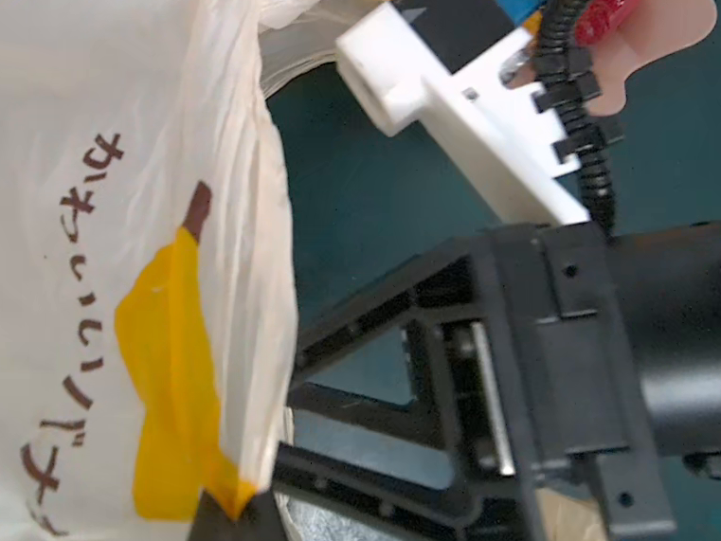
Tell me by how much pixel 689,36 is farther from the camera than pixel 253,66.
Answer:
Pixel 689,36 is 0.286 m farther back.
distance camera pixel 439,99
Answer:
0.177 m.
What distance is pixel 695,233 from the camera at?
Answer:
Around 0.192 m.
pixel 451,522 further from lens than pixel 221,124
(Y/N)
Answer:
Y
